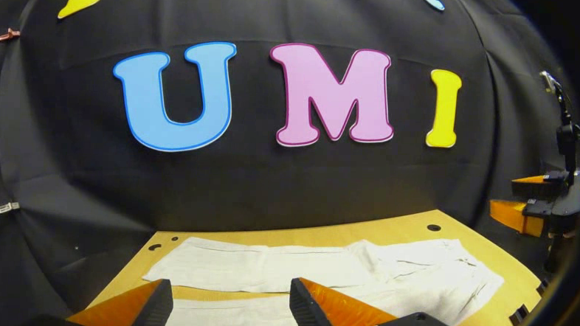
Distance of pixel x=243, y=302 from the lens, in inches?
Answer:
Around 16.1 in.
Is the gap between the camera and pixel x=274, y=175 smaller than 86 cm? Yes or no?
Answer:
yes
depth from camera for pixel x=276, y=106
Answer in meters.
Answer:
0.581 m, roughly.
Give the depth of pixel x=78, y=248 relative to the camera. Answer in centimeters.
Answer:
Pixel x=78, y=248 sits about 52.0 cm away.
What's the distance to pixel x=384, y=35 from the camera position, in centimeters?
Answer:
57.0 cm, roughly.
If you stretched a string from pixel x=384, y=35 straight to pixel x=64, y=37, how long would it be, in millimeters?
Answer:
~1006 mm
